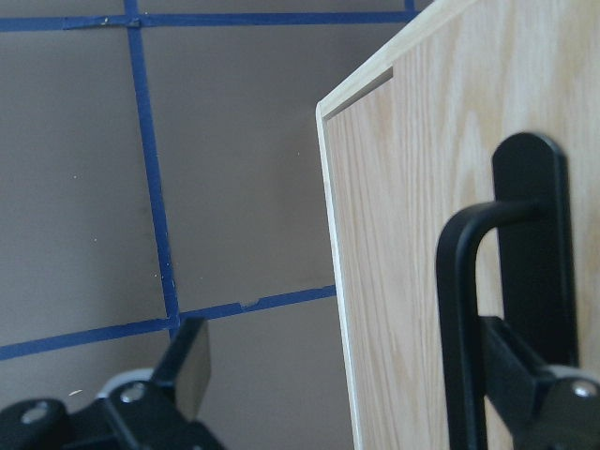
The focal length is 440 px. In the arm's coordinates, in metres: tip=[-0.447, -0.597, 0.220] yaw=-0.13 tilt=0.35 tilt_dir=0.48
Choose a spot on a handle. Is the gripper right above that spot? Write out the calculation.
Handle: pixel (459, 328)
Going straight down, the gripper lands at: (254, 268)
Gap right in the image ≈ 0.031 m
Gap up in the image ≈ 0.005 m, after correcting for the viewing angle (in raw pixels, the point is below the landing spot)
Image right, in the arm's axes = (cos(yaw), sin(yaw)) = (cos(-0.13), sin(-0.13)) = (0.992, -0.130)
Image up, in the arm's axes = (-sin(yaw), cos(yaw)) = (0.130, 0.992)
Move = gap right × image right + gap up × image up = 0.031 × (0.992, -0.130) + 0.005 × (0.130, 0.992) = (0.031, 0.001) m
Goal = tip + move = (-0.447, -0.597) + (0.031, 0.001) = (-0.416, -0.596) m
Length of the move = √(0.031² + 0.001²) = 0.031 m
Lined up (within 0.02 m)? 0.031 ≥ 0.02, so no
